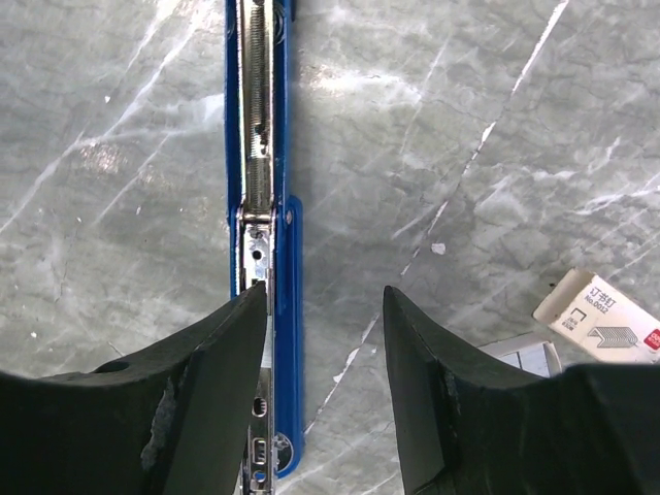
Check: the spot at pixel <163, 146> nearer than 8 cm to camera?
nope
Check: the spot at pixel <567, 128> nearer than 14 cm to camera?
nope
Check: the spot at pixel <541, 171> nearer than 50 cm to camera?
yep
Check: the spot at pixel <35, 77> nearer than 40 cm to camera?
yep
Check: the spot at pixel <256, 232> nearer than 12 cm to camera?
nope
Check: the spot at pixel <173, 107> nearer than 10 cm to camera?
nope
